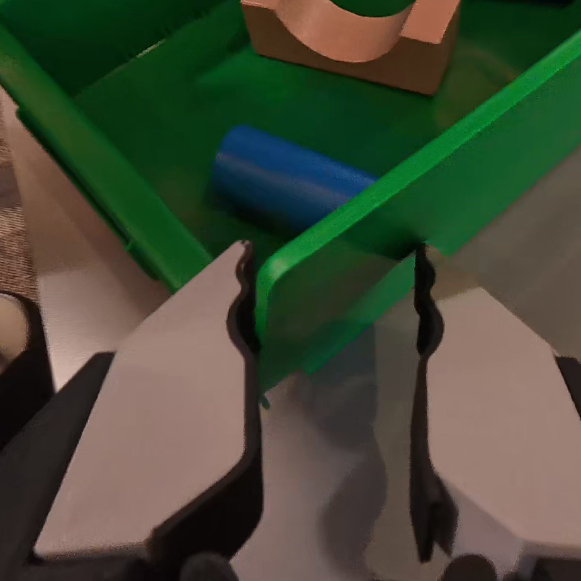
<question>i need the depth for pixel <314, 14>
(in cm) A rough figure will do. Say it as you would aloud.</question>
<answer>twenty-four centimetres</answer>
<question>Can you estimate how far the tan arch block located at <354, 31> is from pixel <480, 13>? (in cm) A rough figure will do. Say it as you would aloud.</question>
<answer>seven centimetres</answer>
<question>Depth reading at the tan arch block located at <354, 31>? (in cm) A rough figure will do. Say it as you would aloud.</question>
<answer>twenty-four centimetres</answer>
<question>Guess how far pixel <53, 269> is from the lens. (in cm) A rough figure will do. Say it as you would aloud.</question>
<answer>twenty-two centimetres</answer>
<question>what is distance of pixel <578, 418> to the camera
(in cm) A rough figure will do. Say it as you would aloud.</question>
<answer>eight centimetres</answer>
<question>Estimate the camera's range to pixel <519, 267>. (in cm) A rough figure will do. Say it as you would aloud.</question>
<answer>nineteen centimetres</answer>
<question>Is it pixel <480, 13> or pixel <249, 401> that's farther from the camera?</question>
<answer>pixel <480, 13></answer>
